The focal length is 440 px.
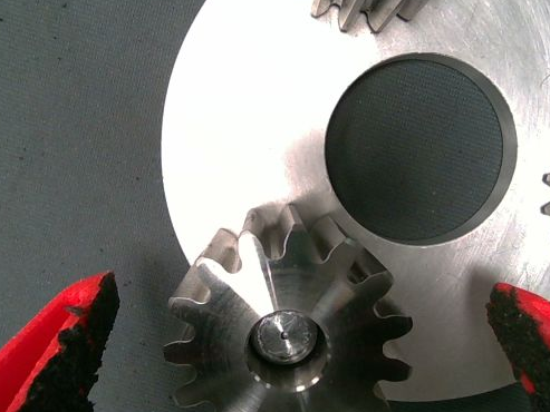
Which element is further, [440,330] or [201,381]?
[440,330]

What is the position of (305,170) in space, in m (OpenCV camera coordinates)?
(0.008, -0.010, 0.117)

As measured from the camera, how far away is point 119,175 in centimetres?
12.2

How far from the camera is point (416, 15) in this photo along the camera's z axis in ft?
0.368

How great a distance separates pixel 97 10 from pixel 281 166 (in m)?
0.067

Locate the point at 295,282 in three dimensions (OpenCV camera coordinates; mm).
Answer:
(4, 15, 84)

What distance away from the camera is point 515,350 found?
88mm

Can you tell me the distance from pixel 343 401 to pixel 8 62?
12.4 centimetres

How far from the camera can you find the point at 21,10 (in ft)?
0.387

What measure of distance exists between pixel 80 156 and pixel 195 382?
0.072m

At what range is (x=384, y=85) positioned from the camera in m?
0.119

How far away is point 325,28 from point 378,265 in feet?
0.209

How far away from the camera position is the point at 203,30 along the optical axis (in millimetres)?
113

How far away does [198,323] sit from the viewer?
8.6cm

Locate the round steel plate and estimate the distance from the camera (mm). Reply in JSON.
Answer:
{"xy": [235, 138], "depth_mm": 116}

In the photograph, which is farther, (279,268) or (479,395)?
(479,395)

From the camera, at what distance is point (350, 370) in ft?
0.286

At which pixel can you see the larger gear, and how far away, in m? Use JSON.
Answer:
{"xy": [286, 344], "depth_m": 0.090}
